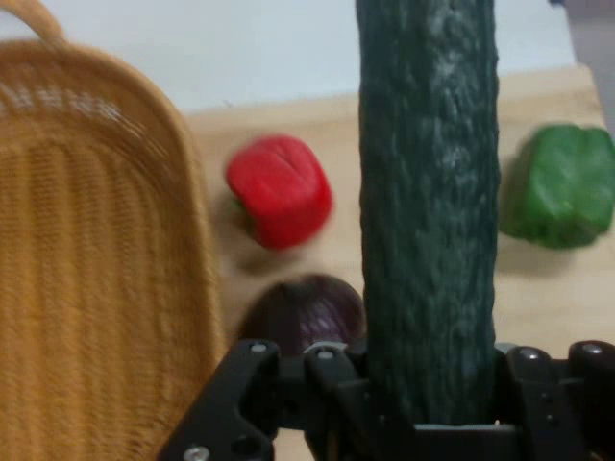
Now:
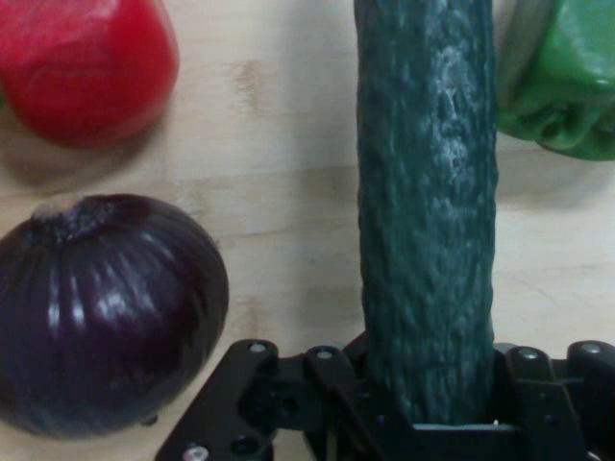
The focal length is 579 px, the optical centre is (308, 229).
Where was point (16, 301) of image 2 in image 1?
[284, 321]
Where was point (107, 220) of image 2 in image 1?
[315, 285]
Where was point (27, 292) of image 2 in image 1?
[289, 317]
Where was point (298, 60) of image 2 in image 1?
hidden
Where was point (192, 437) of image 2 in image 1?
on the gripper
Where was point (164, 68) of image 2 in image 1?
[329, 209]
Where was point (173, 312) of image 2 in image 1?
[350, 328]
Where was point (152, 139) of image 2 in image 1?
[311, 243]
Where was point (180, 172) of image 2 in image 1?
[327, 261]
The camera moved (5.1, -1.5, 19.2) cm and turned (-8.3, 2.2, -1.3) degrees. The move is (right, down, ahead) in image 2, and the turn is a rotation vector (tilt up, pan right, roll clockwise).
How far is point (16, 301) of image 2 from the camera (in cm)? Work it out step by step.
Same point in image 1: (284, 321)
Lens distortion: small
With the camera's turn undone = (284, 321) rotated by (8.3, -2.2, 1.3) degrees = (261, 236)
Disparity in x = 261 - 16 = 245 px
Pixels from centre = 261 - 308 = -47 px
Depth = (focal length * move right - pixels from centre * move ahead) / disparity = (579 * 5.1 - (-47) * 19.2) / 245 = (2952.9 - (-902.4)) / 245 = 3855.3 / 245 = 15.7 cm
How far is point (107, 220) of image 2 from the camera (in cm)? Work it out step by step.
Same point in image 1: (315, 285)
Lens distortion: small
With the camera's turn undone = (315, 285) rotated by (8.3, -2.2, 1.3) degrees = (292, 201)
Disparity in x = 292 - 107 = 185 px
Pixels from centre = 292 - 308 = -16 px
Depth = (focal length * move right - pixels from centre * move ahead) / disparity = (579 * 5.1 - (-16) * 19.2) / 185 = (2952.9 - (-307.2)) / 185 = 3260.1 / 185 = 17.6 cm
